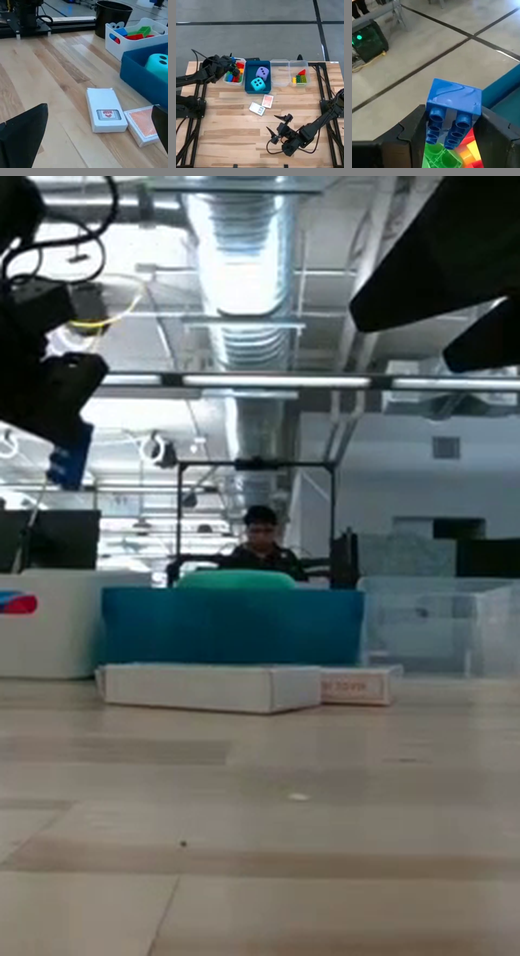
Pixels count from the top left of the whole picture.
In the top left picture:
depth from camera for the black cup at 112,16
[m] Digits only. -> 0.548
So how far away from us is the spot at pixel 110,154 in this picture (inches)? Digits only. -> 9.3
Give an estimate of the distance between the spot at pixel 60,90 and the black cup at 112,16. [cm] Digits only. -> 37.0
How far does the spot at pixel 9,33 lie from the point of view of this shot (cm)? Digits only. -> 48.5
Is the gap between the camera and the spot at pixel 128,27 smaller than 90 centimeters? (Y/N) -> Y
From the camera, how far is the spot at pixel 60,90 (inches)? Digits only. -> 13.1
